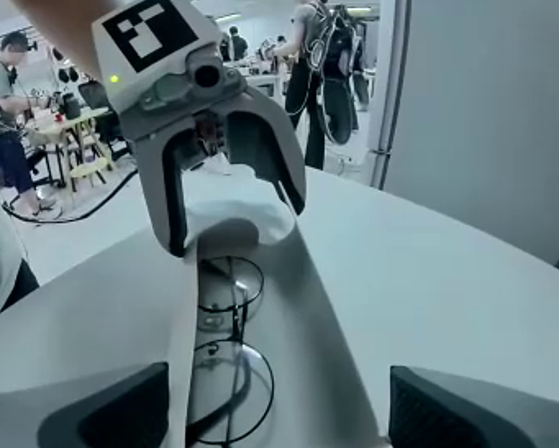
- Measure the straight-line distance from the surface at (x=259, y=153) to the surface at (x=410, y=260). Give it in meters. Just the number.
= 0.167
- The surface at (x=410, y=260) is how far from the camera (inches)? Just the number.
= 7.8
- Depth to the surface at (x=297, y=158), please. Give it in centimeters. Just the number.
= 20.1
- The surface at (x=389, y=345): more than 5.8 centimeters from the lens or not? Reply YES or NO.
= YES
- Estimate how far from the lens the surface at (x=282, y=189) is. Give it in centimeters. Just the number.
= 20.3
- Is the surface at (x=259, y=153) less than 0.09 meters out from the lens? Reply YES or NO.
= NO
